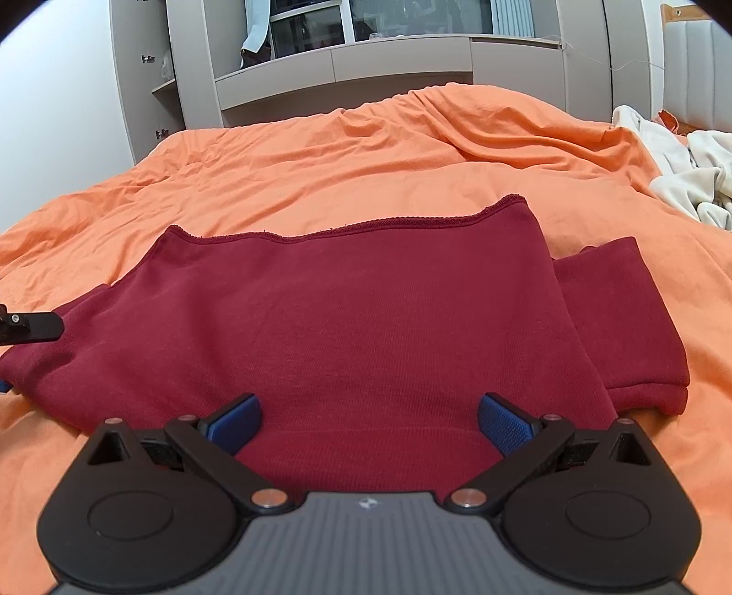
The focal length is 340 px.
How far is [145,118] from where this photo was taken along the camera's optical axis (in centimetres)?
149.1

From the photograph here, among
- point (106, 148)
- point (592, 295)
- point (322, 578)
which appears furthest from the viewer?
point (106, 148)

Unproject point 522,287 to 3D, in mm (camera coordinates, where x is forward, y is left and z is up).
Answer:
(192, -92, 18)

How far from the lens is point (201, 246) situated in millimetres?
327

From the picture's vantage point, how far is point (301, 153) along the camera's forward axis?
723 millimetres

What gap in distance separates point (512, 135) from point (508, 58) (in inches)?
43.01

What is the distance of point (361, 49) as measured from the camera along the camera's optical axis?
4.103ft

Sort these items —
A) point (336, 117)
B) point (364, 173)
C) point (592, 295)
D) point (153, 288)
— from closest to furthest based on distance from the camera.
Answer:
point (592, 295)
point (153, 288)
point (364, 173)
point (336, 117)

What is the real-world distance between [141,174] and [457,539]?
125.1 centimetres

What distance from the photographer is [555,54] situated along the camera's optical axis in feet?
3.491

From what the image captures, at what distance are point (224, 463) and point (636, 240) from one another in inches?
11.88

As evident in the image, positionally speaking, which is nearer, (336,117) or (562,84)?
(336,117)

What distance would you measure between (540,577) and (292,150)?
0.867m

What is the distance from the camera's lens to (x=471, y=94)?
23.95 inches

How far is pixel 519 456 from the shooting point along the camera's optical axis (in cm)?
6.9

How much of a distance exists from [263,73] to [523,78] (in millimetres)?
1310

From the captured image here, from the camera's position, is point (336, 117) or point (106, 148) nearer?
point (336, 117)

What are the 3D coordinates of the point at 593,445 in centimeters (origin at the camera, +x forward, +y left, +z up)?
(7.4, -6.1, -3.5)

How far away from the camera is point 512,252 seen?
22.5 cm

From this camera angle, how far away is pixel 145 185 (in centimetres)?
86.3

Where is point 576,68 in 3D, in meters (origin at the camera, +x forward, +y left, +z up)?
(1.076, -0.997, 1.207)

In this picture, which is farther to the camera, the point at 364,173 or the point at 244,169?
the point at 244,169

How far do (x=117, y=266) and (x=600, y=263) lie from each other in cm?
57.5
